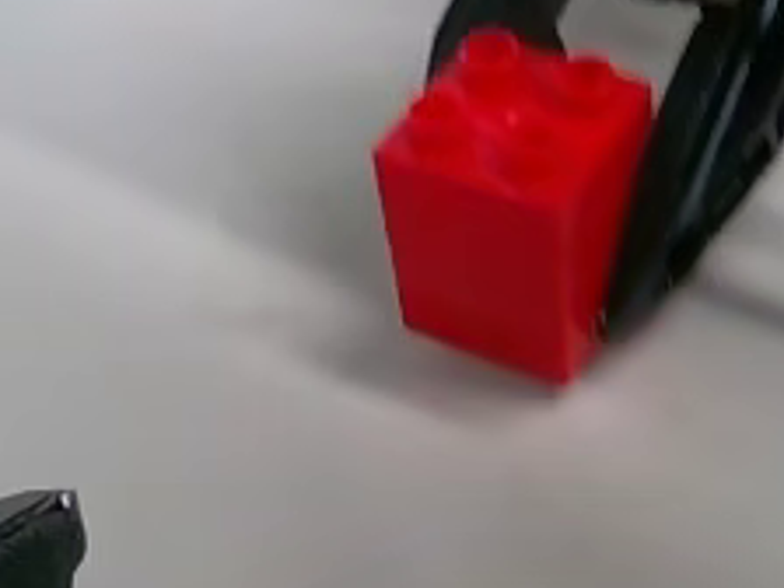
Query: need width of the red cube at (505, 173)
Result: About 3.7cm.
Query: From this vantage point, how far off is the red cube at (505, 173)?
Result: About 19.7cm.
